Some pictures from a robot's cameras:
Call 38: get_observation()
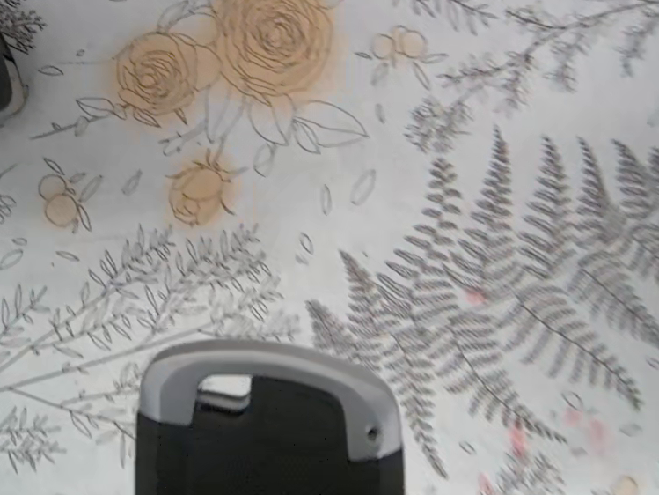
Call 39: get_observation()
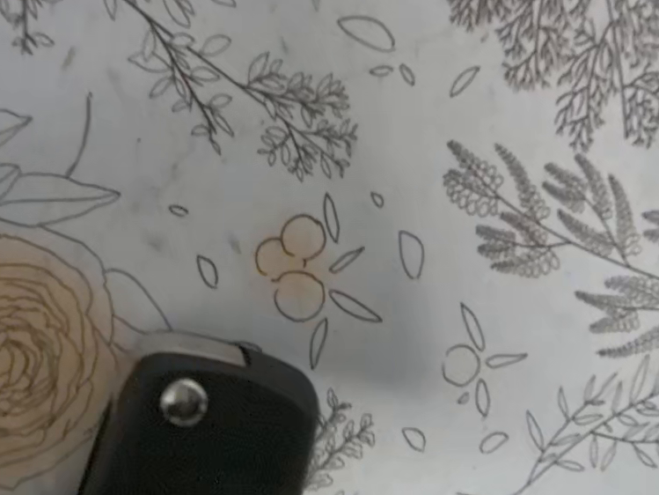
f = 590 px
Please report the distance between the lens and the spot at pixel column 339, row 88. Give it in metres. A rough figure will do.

Roughly 0.10 m

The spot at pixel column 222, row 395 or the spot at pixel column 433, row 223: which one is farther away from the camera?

The spot at pixel column 433, row 223

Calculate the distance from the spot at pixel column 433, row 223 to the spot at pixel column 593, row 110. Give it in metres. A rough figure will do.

Roughly 0.04 m

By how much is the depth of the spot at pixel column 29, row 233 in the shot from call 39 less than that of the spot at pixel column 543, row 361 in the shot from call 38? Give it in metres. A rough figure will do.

0.13 m

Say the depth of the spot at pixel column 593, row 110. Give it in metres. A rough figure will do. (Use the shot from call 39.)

Roughly 0.12 m

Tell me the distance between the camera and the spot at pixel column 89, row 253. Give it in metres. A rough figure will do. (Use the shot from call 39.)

Roughly 0.09 m

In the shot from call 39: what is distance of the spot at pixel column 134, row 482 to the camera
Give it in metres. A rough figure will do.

Roughly 0.08 m

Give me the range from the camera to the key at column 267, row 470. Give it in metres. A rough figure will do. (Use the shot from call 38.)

Roughly 0.09 m

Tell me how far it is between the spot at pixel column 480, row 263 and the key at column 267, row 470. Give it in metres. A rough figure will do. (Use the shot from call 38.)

Roughly 0.14 m

